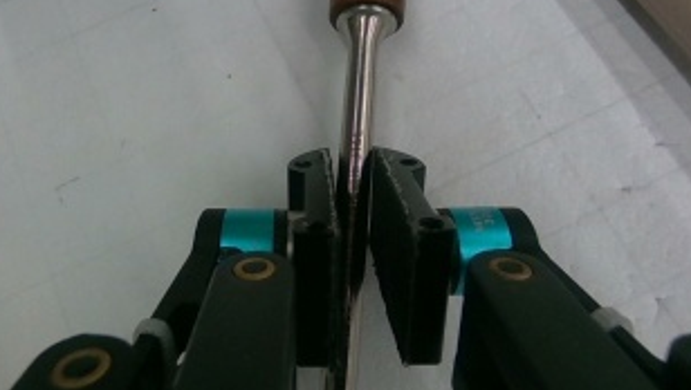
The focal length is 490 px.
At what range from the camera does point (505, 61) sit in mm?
124

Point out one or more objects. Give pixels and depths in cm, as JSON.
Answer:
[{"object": "bright metal shaft", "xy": [355, 95], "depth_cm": 9.6}]

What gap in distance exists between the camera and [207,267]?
7.4 centimetres

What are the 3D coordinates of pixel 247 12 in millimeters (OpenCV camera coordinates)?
(-26, -49, 126)

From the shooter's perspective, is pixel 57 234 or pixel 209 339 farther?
pixel 57 234

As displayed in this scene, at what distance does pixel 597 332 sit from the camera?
0.058 meters

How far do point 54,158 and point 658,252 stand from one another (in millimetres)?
143

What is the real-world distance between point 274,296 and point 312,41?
82 millimetres

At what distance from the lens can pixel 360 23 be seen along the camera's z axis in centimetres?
9.5

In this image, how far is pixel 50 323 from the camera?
10.7cm

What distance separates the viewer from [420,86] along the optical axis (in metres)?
0.122

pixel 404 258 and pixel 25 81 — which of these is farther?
pixel 25 81

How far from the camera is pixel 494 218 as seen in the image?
78 mm

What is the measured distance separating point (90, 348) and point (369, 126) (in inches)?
2.46

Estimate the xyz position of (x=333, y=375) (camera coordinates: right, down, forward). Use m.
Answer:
(-0.003, 0.033, 0.092)

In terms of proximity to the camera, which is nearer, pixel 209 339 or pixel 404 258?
pixel 209 339

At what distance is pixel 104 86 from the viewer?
120mm

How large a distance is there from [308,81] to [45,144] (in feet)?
0.224
